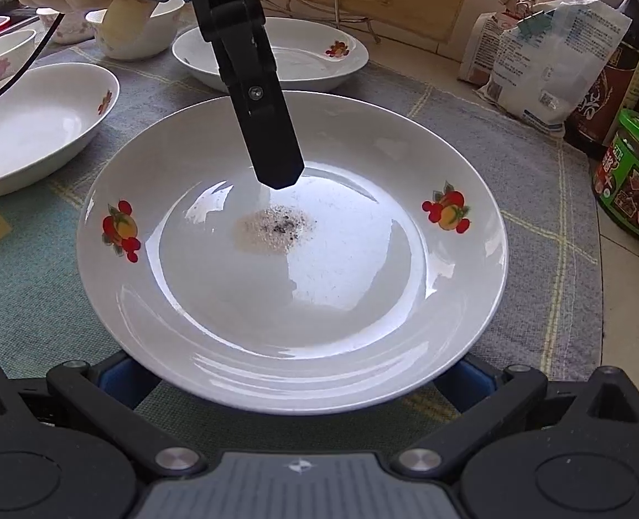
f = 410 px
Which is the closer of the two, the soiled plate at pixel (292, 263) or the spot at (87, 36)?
soiled plate at pixel (292, 263)

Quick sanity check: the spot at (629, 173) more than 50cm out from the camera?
No

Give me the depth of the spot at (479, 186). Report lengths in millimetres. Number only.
167

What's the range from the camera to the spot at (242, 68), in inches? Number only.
4.8

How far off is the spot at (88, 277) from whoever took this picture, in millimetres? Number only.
119

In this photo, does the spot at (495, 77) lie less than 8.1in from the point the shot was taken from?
No

